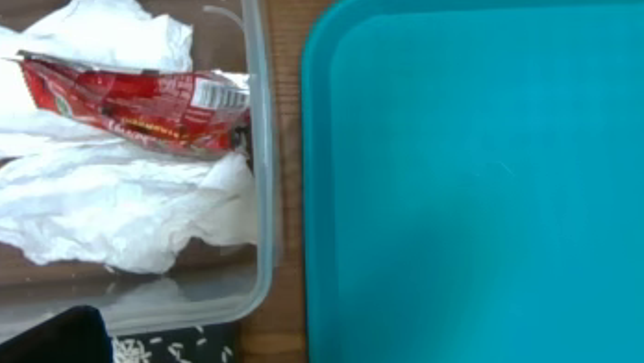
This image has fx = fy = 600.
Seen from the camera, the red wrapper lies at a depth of 32 cm.
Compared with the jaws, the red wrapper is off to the left.
